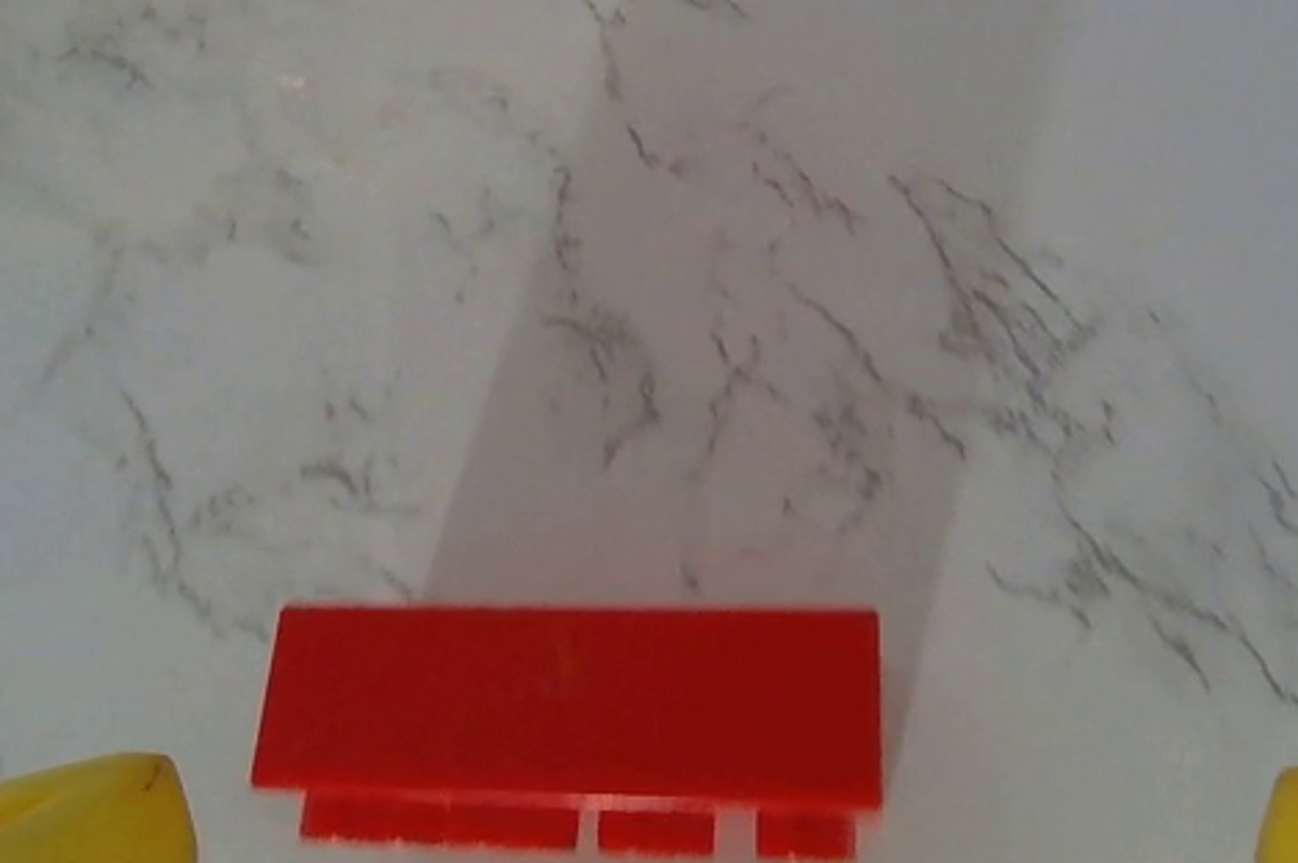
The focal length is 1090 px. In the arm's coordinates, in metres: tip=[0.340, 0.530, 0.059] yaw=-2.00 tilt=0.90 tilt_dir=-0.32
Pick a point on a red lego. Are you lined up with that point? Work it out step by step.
Red lego: at (427, 723)
Where the gripper would land, going straight down: (738, 827)
Error right in the image ≈ -0.031 m
Error up in the image ≈ 0.010 m
Image right, in the arm's axes = (cos(yaw), sin(yaw)) = (cos(-2.00), sin(-2.00)) = (-0.416, -0.909)
Image up, in the arm's axes = (-sin(yaw), cos(yaw)) = (0.909, -0.416)
Move = error right × image right + error up × image up = -0.031 × (-0.416, -0.909) + 0.010 × (0.909, -0.416) = (0.022, 0.024) m
Goal = tip + move = (0.340, 0.530) + (0.022, 0.024) = (0.362, 0.554) m
Distance to move = √(0.022² + 0.024²) = 0.033 m
Lined up (within 0.02 m)? 0.033 ≥ 0.02, so no
